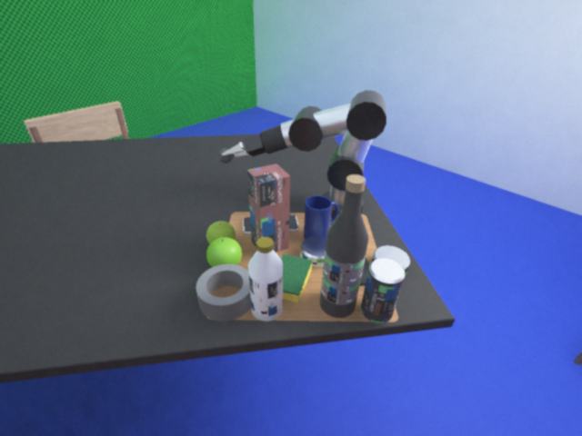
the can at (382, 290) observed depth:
618 mm
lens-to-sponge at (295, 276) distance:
738 mm
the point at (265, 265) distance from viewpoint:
600 mm
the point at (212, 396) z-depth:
1353 mm
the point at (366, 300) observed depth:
660 mm
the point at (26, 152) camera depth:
1289 mm
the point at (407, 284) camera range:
765 mm
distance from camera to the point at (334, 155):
925 mm
